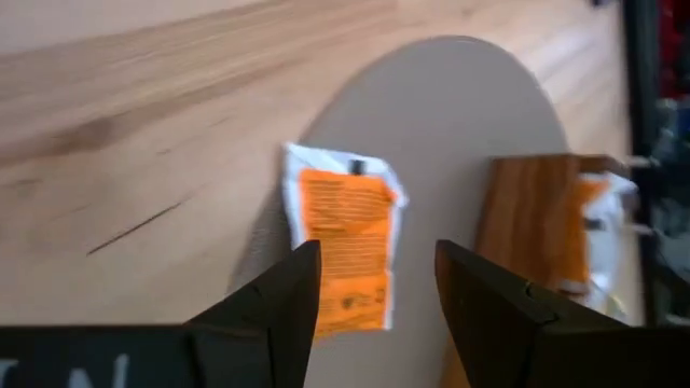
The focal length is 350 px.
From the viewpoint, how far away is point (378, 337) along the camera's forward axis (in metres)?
0.17

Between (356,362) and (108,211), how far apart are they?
117 millimetres

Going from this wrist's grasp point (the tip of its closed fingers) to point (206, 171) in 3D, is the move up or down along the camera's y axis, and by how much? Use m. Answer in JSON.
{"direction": "up", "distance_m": 0.027}

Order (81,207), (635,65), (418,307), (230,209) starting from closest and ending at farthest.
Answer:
(81,207) < (230,209) < (418,307) < (635,65)

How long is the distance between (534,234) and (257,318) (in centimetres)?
18.8

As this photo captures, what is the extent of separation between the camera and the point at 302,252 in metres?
0.09

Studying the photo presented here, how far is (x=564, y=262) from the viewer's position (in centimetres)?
19.0

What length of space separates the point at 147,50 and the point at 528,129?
253 mm

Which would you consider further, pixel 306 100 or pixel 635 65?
pixel 635 65

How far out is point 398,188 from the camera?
0.533 feet

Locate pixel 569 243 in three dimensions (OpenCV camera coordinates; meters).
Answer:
(0.123, 0.025, 0.192)

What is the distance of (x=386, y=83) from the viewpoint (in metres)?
0.16

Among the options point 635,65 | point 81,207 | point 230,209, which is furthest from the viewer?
point 635,65

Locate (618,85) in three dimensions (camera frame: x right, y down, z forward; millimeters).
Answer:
(331, -136, 422)

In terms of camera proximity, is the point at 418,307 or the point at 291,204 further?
the point at 418,307

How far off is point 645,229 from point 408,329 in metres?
0.51

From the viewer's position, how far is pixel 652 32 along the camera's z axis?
0.44 meters

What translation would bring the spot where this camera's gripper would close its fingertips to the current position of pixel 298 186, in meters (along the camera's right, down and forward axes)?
(-0.028, -0.023, 0.018)

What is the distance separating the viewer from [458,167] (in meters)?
0.20

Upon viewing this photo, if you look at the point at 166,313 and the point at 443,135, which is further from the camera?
the point at 443,135

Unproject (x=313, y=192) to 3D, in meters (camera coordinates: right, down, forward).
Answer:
(-0.013, -0.002, 0.130)

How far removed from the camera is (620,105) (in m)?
0.43

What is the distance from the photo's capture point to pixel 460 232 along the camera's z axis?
0.681 ft

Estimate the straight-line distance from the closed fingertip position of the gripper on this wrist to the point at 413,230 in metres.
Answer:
0.07

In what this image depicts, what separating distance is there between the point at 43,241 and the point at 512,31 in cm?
27.6

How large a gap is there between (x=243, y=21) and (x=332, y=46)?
0.125 ft

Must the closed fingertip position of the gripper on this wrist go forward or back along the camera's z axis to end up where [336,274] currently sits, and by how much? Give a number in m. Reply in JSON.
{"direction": "forward", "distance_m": 0.028}
